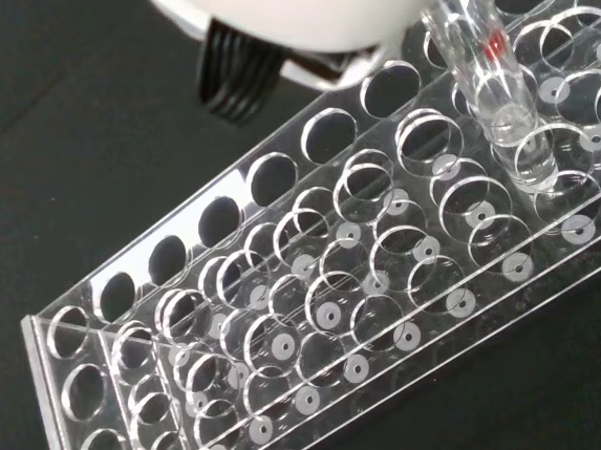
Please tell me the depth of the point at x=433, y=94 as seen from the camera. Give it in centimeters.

About 23.5 cm.

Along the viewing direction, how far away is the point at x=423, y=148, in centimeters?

Approximately 25.6 cm.

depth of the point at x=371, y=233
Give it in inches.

The point at x=371, y=233 sits about 10.1 in away.

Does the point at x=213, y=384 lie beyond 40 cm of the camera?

No.

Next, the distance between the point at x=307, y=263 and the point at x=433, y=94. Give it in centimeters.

Just about 8.6 cm.

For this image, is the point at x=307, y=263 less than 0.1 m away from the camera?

No.

